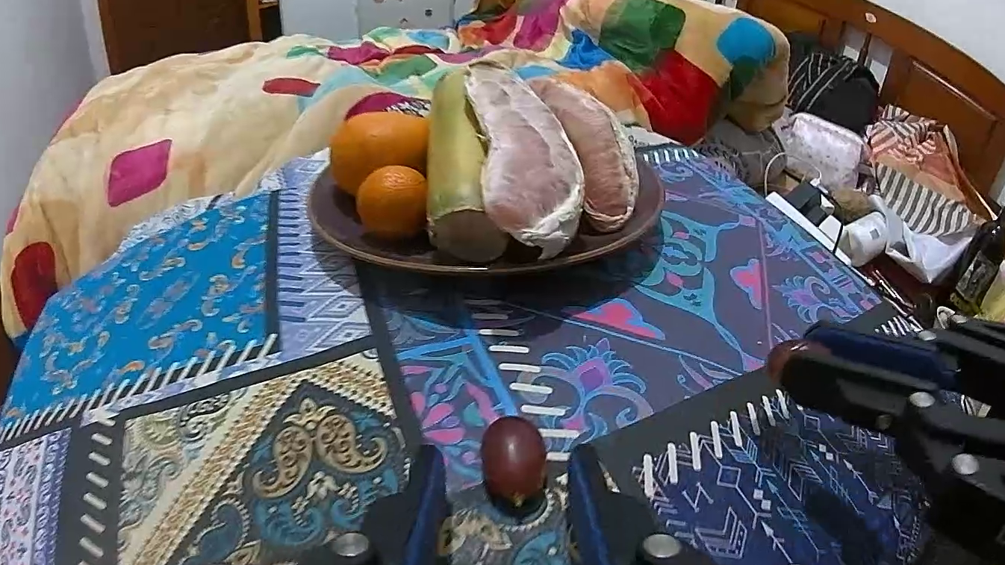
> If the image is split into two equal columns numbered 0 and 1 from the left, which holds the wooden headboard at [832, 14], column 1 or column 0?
column 1
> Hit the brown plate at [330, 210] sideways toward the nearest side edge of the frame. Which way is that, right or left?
left
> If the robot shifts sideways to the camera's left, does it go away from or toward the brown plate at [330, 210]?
toward
